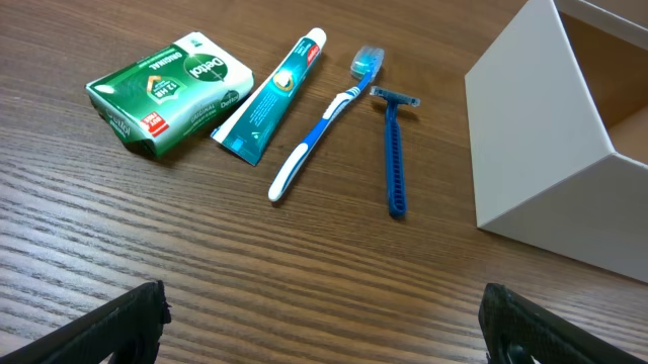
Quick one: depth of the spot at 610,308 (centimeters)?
25.0 centimeters
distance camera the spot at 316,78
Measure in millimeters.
284 millimeters
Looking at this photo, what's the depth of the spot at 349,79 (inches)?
11.7 inches
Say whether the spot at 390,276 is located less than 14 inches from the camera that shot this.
yes
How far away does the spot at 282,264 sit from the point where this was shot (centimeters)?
19.6 centimeters
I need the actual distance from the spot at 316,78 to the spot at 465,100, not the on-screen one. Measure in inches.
6.1 inches
